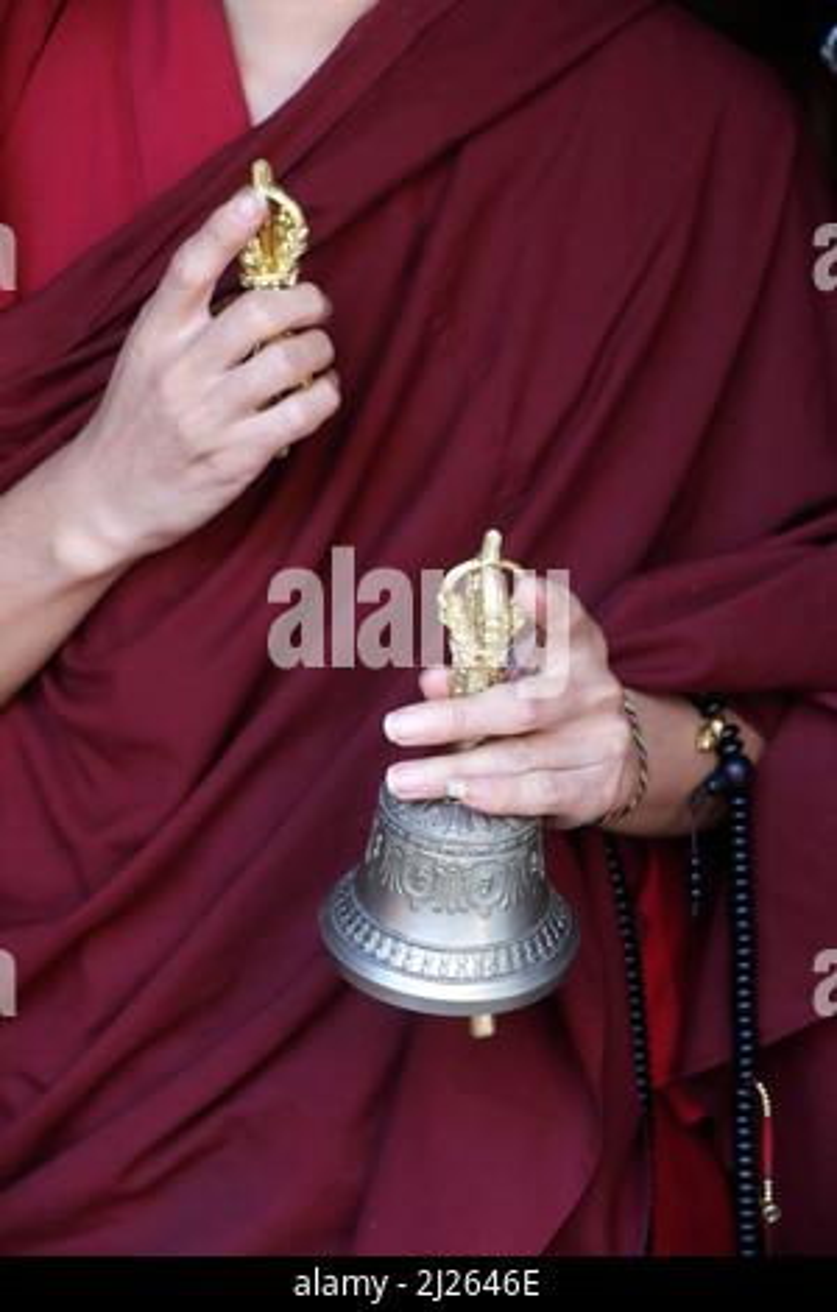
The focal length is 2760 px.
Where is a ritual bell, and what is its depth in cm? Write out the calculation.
Pixel: (456, 861)
Endpoints: (439, 1011), (495, 531)
Span in the image = sqrt((495 - 439)^2 + (1011 - 531)^2) = 483 px
Real span: about 17.5 cm
Distance from the camera = focal length * real span / span in the image = 2760 * 17.5 / 483 = 100.0 cm
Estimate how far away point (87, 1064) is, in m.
1.129
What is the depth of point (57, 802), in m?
1.162
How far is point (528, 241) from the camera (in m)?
1.170
